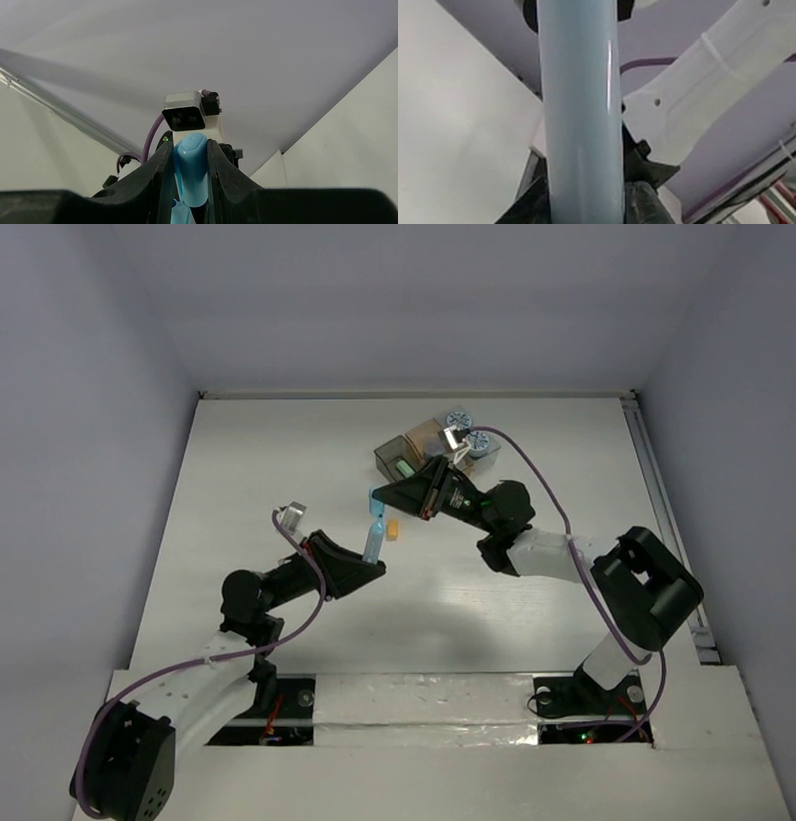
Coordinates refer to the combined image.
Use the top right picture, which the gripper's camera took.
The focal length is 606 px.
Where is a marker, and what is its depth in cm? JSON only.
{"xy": [579, 84], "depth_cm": 11.0}
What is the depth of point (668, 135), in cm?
51.2
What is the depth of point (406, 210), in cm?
46.6
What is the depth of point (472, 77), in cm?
69.2
